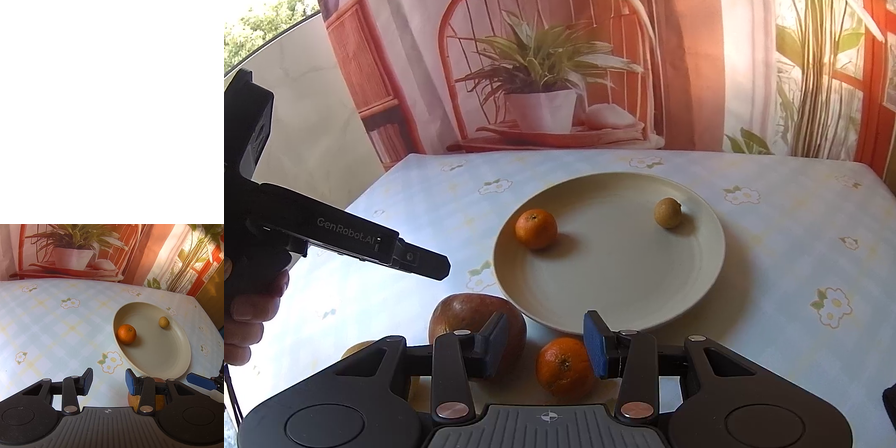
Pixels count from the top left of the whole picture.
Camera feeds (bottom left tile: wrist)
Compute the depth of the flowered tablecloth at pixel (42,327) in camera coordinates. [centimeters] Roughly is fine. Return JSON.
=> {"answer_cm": 23}
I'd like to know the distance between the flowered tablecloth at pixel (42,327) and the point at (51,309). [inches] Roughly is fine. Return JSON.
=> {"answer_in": 2}
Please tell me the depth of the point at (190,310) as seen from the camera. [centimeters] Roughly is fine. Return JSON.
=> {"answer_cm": 43}
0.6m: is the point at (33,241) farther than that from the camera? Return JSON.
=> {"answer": false}
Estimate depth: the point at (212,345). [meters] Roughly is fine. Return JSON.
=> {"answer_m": 0.36}
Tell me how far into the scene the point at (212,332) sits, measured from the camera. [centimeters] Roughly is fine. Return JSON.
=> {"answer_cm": 40}
